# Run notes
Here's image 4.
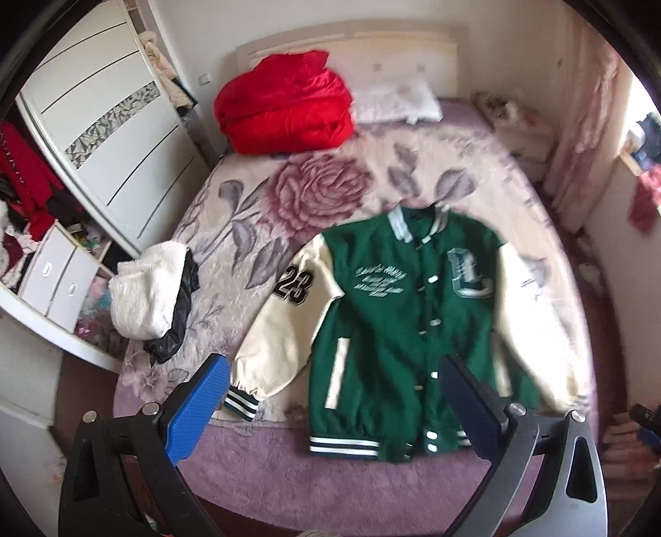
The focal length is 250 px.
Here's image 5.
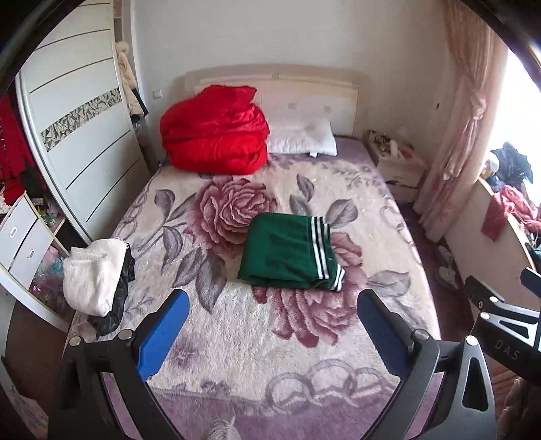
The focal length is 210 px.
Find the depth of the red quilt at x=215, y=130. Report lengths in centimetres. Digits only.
97.6

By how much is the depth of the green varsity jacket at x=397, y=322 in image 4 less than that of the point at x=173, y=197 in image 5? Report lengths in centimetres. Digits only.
44.6

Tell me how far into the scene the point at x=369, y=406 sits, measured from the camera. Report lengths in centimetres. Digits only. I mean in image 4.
47.0

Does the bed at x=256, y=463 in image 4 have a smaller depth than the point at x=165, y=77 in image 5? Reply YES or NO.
YES

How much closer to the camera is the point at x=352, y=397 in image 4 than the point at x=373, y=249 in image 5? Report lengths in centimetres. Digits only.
30.3

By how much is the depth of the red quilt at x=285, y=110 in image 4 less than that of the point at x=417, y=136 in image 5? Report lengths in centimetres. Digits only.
60.9

